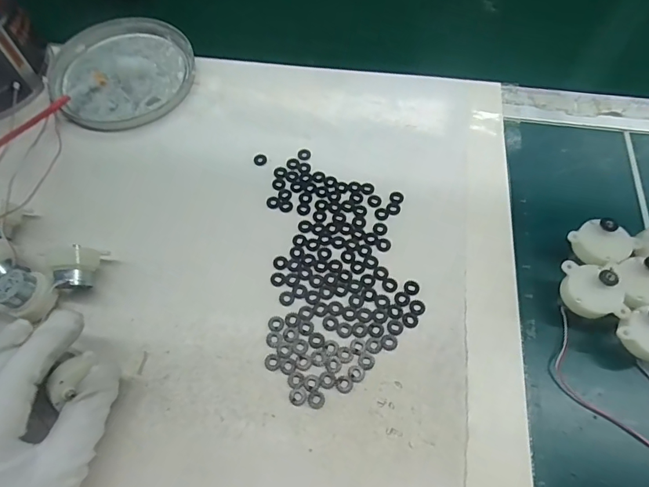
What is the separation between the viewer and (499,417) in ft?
0.822

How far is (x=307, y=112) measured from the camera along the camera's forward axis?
36.2 centimetres

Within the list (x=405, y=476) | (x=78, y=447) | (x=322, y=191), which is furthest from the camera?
(x=322, y=191)

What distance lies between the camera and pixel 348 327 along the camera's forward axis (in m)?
0.275

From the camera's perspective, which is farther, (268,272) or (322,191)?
(322,191)

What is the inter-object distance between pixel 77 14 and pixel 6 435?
1.369ft

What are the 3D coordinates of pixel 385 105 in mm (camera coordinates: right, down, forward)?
(53, -121, 367)

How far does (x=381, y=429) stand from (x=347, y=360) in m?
0.045

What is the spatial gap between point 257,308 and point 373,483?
127 mm

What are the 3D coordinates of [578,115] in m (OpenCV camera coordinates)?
(0.216, -0.109, 0.364)

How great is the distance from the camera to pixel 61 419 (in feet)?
0.704

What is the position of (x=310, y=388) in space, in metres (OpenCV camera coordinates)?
(-0.009, 0.091, 0.256)

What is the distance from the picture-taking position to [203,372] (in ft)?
0.855

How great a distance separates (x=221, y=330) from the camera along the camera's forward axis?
0.274 meters

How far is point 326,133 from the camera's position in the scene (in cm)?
35.2

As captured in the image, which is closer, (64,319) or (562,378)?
(64,319)

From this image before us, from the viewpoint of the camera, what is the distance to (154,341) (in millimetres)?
268

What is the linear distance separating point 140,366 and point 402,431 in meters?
0.170

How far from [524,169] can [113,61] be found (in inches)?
14.64

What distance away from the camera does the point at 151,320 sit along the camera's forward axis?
27.5cm

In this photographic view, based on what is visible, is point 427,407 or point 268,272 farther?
point 268,272

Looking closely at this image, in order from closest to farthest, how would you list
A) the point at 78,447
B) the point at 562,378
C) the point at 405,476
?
the point at 78,447
the point at 405,476
the point at 562,378

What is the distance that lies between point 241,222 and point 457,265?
6.41 inches
